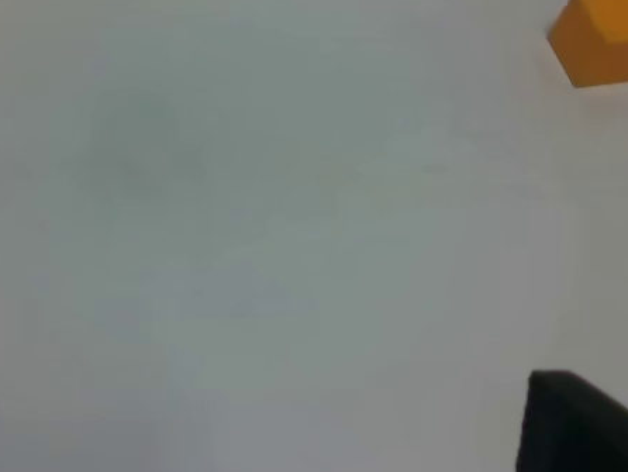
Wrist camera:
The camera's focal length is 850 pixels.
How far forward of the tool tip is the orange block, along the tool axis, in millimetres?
About 328 mm.
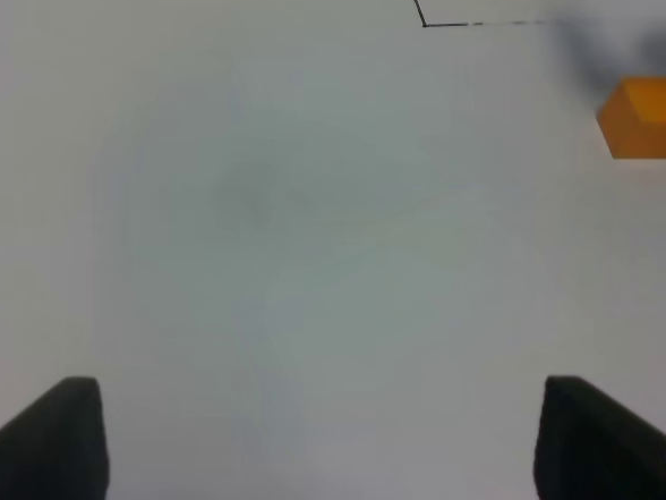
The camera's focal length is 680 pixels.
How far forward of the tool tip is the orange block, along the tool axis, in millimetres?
About 324 mm.
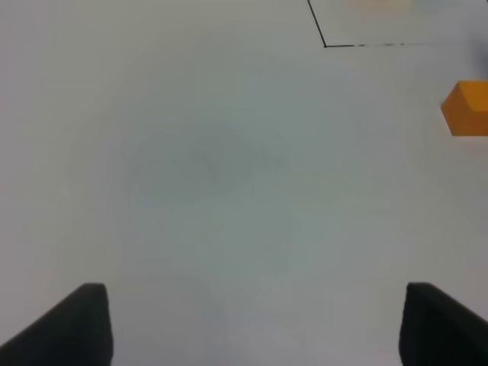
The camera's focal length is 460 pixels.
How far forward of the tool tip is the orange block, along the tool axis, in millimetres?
About 325 mm.
